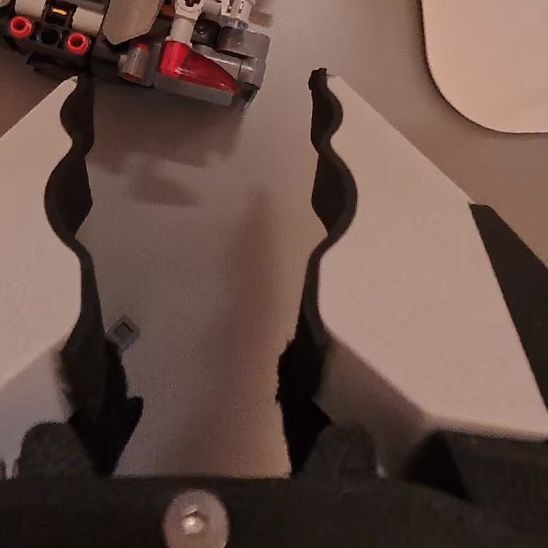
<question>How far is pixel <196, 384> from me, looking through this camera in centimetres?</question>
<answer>About 19.6 centimeters.</answer>
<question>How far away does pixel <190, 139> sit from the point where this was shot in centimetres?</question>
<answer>18.9 centimeters.</answer>
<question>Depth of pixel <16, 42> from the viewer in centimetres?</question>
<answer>14.1 centimeters.</answer>
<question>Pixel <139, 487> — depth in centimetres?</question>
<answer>5.7 centimeters.</answer>
